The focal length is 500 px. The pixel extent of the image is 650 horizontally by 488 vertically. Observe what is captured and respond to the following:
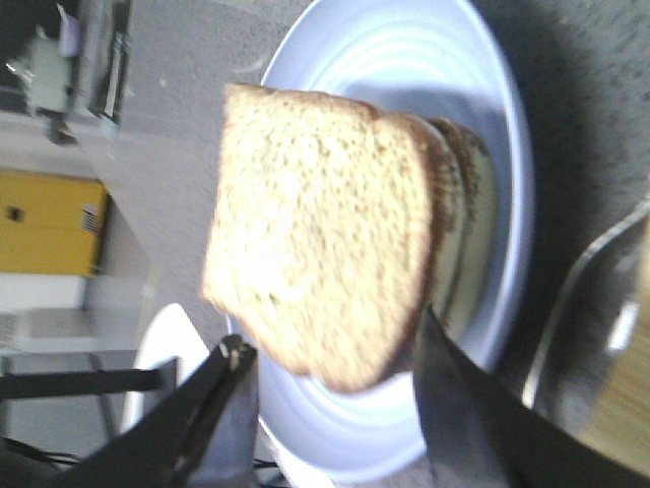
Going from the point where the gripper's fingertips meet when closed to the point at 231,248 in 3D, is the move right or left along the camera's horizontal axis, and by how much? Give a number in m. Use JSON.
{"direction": "left", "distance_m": 0.045}

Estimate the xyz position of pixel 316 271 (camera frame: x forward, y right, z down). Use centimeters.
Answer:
(18.2, -0.2, 1.5)

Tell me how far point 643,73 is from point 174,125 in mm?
502

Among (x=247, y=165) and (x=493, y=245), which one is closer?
(x=493, y=245)

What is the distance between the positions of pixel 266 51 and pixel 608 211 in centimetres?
28.8

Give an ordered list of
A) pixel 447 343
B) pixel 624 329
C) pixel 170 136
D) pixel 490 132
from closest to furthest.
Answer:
pixel 447 343 < pixel 624 329 < pixel 490 132 < pixel 170 136

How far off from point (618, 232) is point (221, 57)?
15.32 inches

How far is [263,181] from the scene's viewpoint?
0.711 ft

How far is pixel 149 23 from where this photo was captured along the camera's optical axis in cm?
72.5

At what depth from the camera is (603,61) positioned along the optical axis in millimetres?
156

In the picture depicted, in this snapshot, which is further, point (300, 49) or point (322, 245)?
point (300, 49)

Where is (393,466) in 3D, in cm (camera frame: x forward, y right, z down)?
(18.2, 2.6, 8.5)

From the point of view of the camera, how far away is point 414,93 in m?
0.219

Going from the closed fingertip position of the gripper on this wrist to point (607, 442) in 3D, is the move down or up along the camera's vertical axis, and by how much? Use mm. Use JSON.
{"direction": "down", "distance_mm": 23}

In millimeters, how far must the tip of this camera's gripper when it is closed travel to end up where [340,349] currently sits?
54

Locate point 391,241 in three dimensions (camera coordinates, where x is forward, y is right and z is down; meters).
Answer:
(0.156, 0.022, 0.003)

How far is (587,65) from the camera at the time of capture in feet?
0.526

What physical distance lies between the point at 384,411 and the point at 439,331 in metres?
0.124

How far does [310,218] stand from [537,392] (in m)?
0.097

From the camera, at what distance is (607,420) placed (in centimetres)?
13.2

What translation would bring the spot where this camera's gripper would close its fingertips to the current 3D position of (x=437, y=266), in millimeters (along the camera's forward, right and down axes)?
(30, 31, -22)

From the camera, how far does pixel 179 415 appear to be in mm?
80

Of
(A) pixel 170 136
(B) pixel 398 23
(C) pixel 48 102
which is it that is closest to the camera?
(B) pixel 398 23

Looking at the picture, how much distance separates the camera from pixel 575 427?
0.150 m

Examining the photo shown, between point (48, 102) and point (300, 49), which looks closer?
point (300, 49)

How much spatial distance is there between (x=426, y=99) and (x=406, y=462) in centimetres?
14.4

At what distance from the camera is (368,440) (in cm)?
21.5
